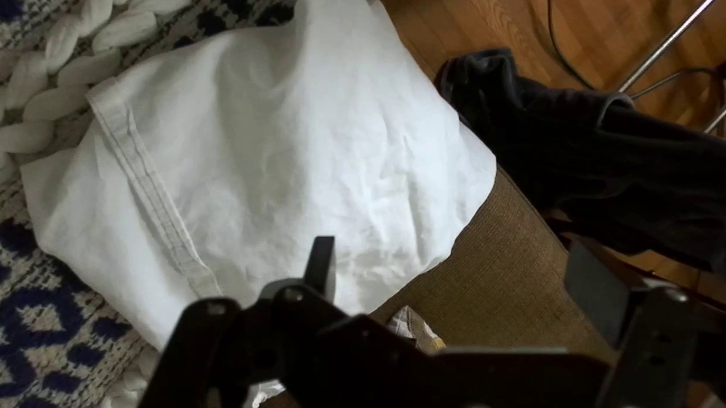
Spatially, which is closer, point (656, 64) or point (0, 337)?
point (0, 337)

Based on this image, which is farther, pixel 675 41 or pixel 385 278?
pixel 675 41

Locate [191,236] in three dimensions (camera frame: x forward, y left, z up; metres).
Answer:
(0.232, 0.092, -0.017)

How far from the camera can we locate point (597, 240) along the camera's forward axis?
36.02 inches

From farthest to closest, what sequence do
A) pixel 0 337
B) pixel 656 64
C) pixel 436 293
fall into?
pixel 656 64
pixel 436 293
pixel 0 337

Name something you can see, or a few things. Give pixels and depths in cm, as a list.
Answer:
- white cloth [271,138]: 22.6 cm
- couch [495,273]: 47.8 cm

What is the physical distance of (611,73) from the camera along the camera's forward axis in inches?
40.55

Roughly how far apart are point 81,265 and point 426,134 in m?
0.218

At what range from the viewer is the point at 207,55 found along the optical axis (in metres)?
0.220

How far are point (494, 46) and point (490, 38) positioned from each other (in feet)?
0.066

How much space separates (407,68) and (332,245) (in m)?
0.184

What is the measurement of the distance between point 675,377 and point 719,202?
0.571 m

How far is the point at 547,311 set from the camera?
512mm

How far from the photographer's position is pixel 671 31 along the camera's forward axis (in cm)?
96.5

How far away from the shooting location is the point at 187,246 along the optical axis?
0.763ft

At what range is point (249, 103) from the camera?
223 mm

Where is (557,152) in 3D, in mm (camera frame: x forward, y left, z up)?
(742, -337, 90)

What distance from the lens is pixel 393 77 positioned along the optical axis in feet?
0.907
